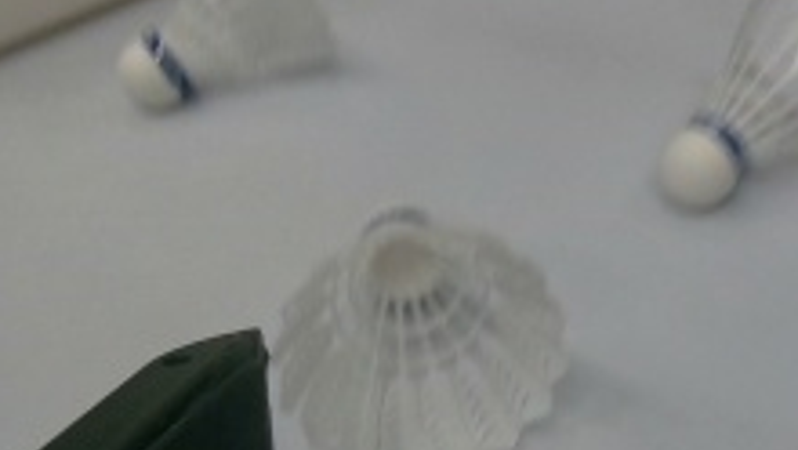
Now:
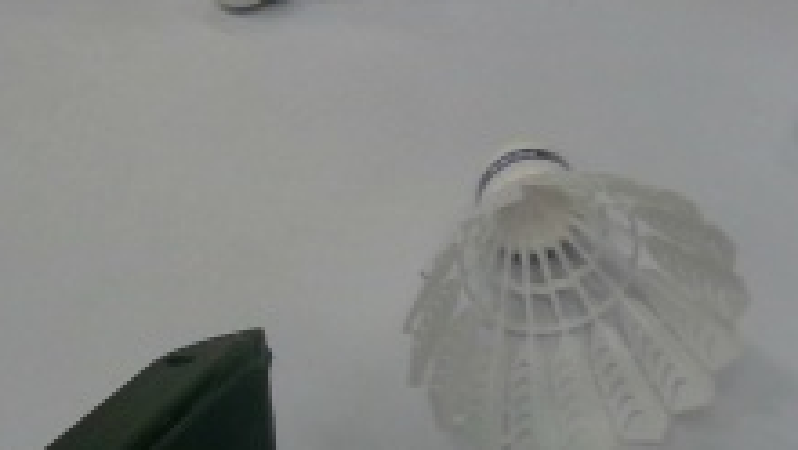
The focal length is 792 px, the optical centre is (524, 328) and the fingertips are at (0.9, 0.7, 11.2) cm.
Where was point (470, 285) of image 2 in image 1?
[345, 329]
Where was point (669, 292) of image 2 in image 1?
[513, 322]
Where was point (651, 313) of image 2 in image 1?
[501, 343]
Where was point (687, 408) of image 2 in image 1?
[531, 419]
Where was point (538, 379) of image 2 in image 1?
[408, 407]
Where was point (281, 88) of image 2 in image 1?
[192, 177]
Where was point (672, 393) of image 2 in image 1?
[521, 408]
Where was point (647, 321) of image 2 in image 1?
[499, 350]
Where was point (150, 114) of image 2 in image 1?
[75, 207]
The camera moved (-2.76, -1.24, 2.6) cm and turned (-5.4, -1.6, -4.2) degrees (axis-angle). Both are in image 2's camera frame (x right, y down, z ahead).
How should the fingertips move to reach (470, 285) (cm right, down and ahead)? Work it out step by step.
Same point in image 1: (345, 329)
Lens distortion: small
With the camera's turn undone = (345, 329) rotated by (5.4, 1.6, 4.2) degrees = (370, 242)
Disparity in x = 370 - 470 = -100 px
Pixels from centre = 370 - 524 = -154 px
Depth = (focal length · move right - pixels from centre · move ahead) / disparity = (792 · (-2.76) - (-154) · 2.6) / (-100) = (-2185.92 - (-400.4)) / (-100) = -1785.52 / (-100) = 17.9 cm
Right of the camera = (x - centre x) · depth / focal length = (470 - 524) · 17.9 / 792 = -1.2 cm
Down from the camera = (y - centre y) · depth / focal length = (285 - 328) · 17.9 / 792 = -1.0 cm
From the fingertips = (right, down, depth) - fingertips = (-1.2, -1.0, 17.9) - (0.9, 0.7, 11.2) = (-2.1, -1.7, 6.7) cm
Between the fingers? no
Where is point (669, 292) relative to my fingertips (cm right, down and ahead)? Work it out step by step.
Same point in image 1: (513, 322)
Lens distortion: small
With the camera's turn undone = (513, 322) rotated by (5.4, 1.6, 4.2) degrees = (538, 247)
Disparity in x = 538 - 669 = -131 px
Pixels from centre = 538 - 524 = 14 px
Depth = (focal length · move right - pixels from centre · move ahead) / disparity = (792 · (-2.76) - 14 · 2.6) / (-131) = (-2185.92 - 36.4) / (-131) = -2222.32 / (-131) = 17.0 cm
Right of the camera = (x - centre x) · depth / focal length = (669 - 524) · 17.0 / 792 = 3.1 cm
Down from the camera = (y - centre y) · depth / focal length = (292 - 328) · 17.0 / 792 = -0.8 cm
From the fingertips = (right, down, depth) - fingertips = (3.1, -0.8, 17.0) - (0.9, 0.7, 11.2) = (2.2, -1.5, 5.8) cm
Between the fingers? no
